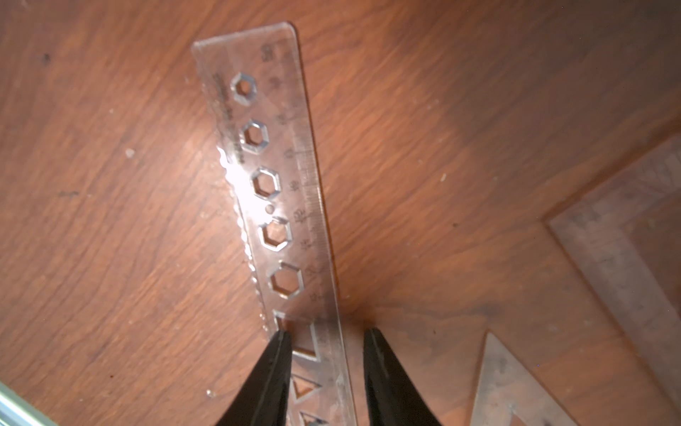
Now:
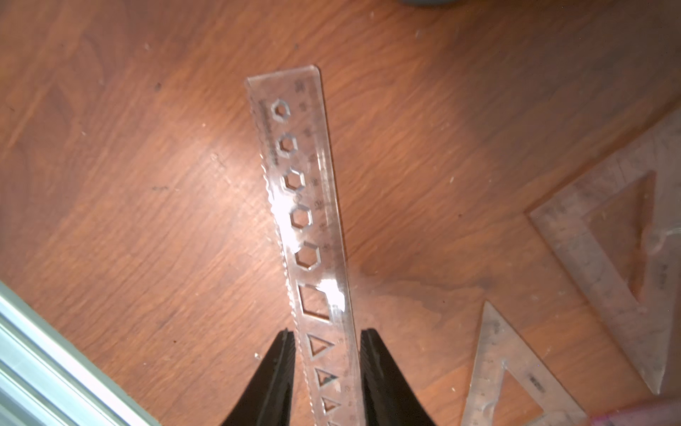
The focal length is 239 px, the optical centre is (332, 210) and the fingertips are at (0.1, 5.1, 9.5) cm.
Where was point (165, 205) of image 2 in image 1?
[77, 215]
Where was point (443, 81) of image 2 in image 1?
[430, 39]
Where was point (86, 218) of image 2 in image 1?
out of view
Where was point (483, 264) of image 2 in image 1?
[485, 286]
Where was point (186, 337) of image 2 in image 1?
[124, 372]
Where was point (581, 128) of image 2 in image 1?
[625, 103]
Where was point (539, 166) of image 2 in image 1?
[563, 158]
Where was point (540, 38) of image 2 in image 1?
out of view
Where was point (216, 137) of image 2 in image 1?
[130, 127]
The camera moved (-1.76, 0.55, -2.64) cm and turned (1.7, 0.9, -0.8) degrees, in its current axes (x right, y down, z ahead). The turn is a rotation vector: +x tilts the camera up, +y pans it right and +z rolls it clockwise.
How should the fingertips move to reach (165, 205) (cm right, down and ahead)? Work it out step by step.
Match in image 1: (77, 215)
Lens distortion: small
With the camera's turn undone = (77, 215) rotated by (-1.7, -0.9, 0.8) degrees = (69, 219)
Parallax in x = 69 - 165 = -96 px
Pixels from centre = 69 - 332 = -263 px
Depth = (focal length * move right - pixels from centre * move ahead) / parallax = (239 * (-1.76) - (-263) * (-2.64)) / (-96) = (-420.64 - 694.32) / (-96) = -1114.96 / (-96) = 11.6 cm
Right of the camera = (x - centre x) * depth / focal length = (165 - 332) * 11.6 / 239 = -8.1 cm
Down from the camera = (y - centre y) * depth / focal length = (205 - 210) * 11.6 / 239 = -0.2 cm
Offset = (right, down, depth) - fingertips = (-8.1, -0.2, 11.6) - (0.1, 5.1, 9.5) = (-8.2, -5.3, 2.1) cm
Would the fingertips close on that exact spot? no
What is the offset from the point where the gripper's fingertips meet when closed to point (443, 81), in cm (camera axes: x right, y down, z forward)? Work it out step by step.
Match in image 1: (430, 39)
Lens distortion: small
With the camera's turn undone = (430, 39) rotated by (-1.7, -0.9, 0.8) degrees = (426, 52)
Parallax in y = 52 - 81 = -29 px
Pixels from centre = 52 - 210 = -158 px
Depth = (focal length * move down - pixels from centre * move ahead) / parallax = (239 * 0.55 - (-158) * (-2.64)) / (-29) = (131.45 - 417.12) / (-29) = -285.67 / (-29) = 9.9 cm
Right of the camera: about 4.6 cm
Down from the camera: about -5.0 cm
Offset = (right, down, depth) - fingertips = (4.6, -5.0, 9.9) - (0.1, 5.1, 9.5) = (4.5, -10.1, 0.4) cm
Would the fingertips close on that exact spot? no
